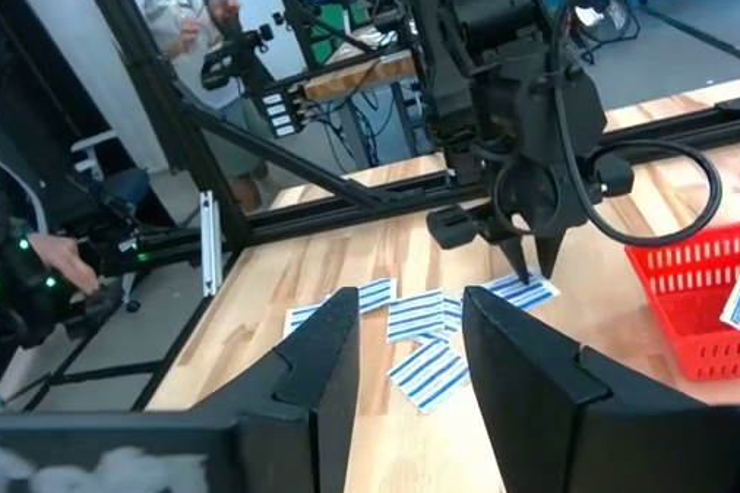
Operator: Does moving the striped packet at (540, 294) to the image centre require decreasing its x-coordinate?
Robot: yes
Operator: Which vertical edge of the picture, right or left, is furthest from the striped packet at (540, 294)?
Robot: left
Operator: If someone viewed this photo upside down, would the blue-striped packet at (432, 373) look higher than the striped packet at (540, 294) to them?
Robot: yes
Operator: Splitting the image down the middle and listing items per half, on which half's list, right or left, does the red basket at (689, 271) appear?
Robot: right
